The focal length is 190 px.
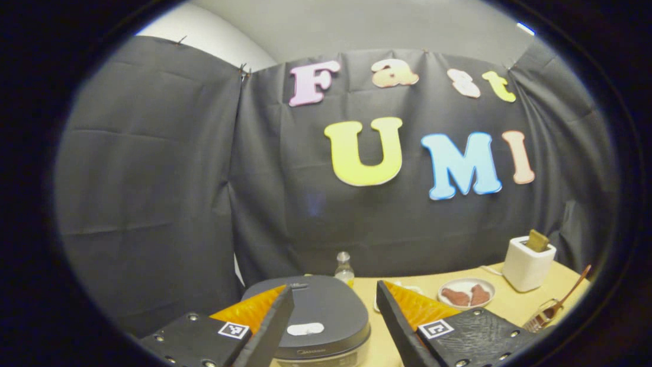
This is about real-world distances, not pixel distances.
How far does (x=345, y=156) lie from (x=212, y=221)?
740mm

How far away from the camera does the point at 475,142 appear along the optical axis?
2.138 ft

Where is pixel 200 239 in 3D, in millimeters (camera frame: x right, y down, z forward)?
(-595, 290, 712)

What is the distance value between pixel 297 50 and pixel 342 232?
9.934 feet

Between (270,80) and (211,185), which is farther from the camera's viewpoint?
(270,80)

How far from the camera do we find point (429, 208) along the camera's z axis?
70.1 cm

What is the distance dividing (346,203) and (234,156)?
2.317 feet

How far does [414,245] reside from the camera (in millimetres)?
706

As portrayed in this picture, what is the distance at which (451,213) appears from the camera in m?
0.67

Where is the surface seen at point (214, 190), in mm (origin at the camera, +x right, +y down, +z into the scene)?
(-581, 32, 860)

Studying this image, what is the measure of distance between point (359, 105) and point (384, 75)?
277mm

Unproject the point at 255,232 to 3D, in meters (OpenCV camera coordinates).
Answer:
(-0.366, 0.280, 0.898)

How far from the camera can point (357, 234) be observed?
0.77 meters

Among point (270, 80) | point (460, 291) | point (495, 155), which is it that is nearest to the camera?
point (460, 291)

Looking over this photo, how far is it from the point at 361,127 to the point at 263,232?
74.7cm

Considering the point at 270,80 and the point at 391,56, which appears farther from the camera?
the point at 270,80

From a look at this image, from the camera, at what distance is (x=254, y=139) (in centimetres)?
97.9

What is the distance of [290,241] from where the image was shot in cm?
84.8

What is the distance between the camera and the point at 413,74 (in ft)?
2.57

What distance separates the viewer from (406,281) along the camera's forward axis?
2.052ft

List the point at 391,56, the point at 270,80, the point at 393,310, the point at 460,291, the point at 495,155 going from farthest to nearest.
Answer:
the point at 270,80 → the point at 391,56 → the point at 495,155 → the point at 460,291 → the point at 393,310

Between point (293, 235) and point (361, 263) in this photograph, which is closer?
point (361, 263)
